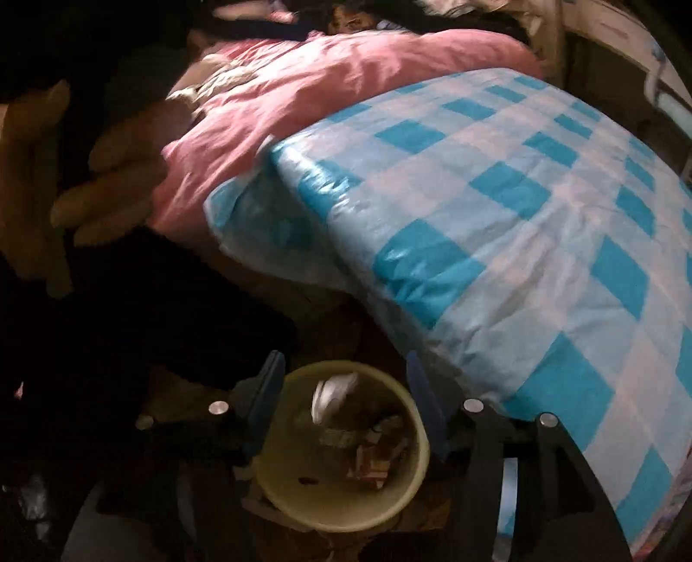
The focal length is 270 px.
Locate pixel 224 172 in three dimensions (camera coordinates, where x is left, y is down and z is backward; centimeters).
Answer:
(15.0, -14.6, -28.2)

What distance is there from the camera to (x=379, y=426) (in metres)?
0.436

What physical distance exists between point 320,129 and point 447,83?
23.5cm

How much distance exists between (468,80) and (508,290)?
40.0 cm

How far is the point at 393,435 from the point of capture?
41.9 centimetres

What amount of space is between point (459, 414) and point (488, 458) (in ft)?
0.067

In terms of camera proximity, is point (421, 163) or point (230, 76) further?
point (230, 76)

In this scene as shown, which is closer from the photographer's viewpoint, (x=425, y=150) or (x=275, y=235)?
(x=425, y=150)

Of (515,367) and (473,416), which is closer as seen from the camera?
(473,416)

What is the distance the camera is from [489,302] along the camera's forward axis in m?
0.144

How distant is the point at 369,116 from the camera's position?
10.99 inches

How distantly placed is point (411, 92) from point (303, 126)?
16.8 centimetres

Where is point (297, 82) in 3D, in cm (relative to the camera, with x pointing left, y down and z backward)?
(7.9, -33.8, -32.9)

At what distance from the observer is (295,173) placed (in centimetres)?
25.9

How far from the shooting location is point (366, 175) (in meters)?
0.220

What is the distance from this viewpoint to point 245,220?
0.288 m

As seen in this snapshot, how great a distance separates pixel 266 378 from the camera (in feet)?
0.309

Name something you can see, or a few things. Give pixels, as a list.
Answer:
- crumpled white tissue [331,395]
- yellow trash bin [277,489]
